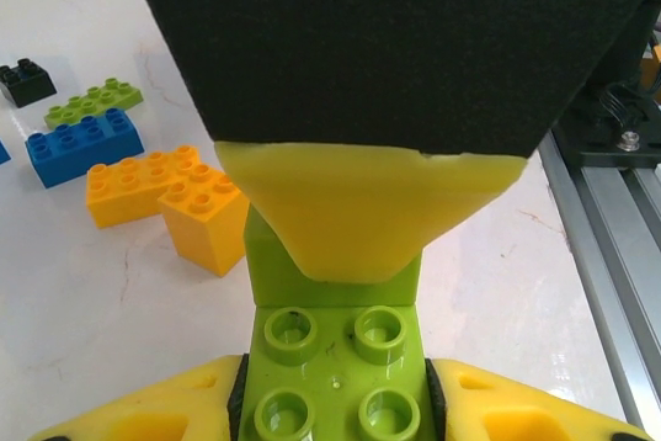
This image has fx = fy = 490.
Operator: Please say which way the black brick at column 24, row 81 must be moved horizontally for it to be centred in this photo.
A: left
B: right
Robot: B
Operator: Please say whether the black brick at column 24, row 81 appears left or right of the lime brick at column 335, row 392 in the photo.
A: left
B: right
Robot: A
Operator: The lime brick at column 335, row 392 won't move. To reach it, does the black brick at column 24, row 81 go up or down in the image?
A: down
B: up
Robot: A
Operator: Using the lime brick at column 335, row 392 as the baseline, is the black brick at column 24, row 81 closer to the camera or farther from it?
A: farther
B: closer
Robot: A
